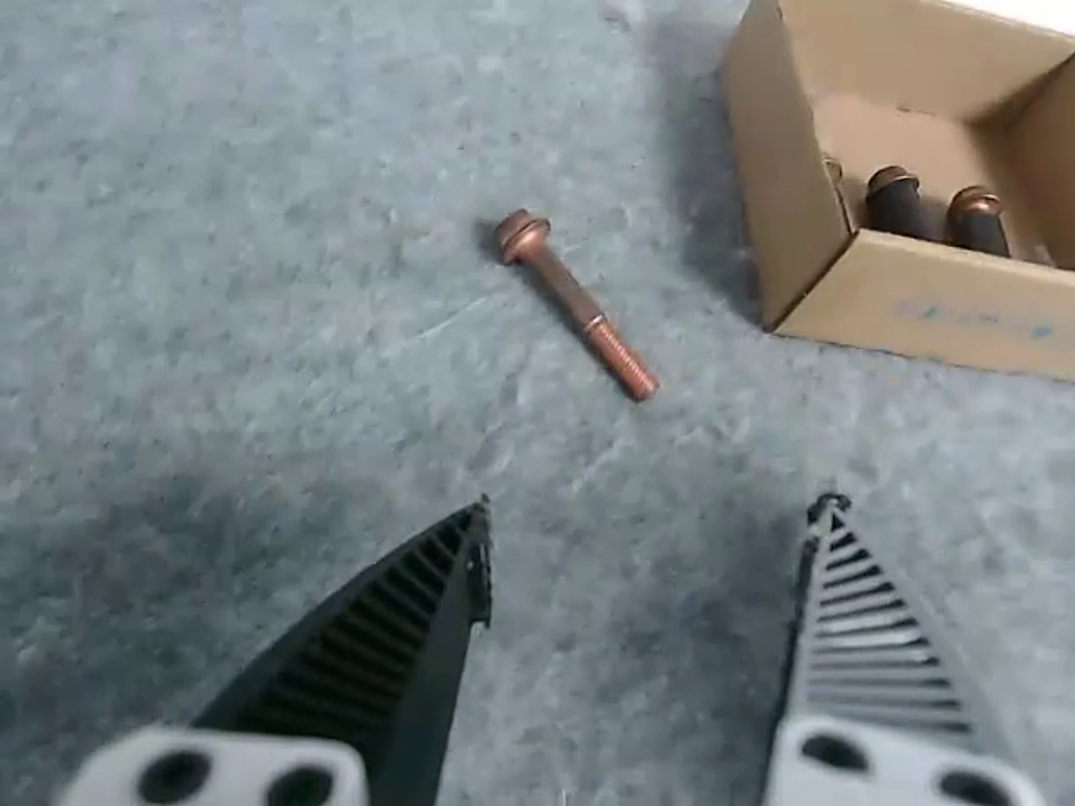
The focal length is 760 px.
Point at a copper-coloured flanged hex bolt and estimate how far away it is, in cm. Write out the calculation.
Position in the image: (521, 234)
Endpoints: (509, 217), (634, 398)
Apparent size = √((634 − 509)² + (398 − 217)²) = 220 px
Physical size ≈ 7.3 cm
Depth = focal length × physical size ÷ apparent size = 760 × 7.3 ÷ 220 = 25.2 cm
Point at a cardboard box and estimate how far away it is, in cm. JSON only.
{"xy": [953, 93], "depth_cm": 36.1}
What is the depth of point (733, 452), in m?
0.243
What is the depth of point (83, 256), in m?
0.225
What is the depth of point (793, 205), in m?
0.268
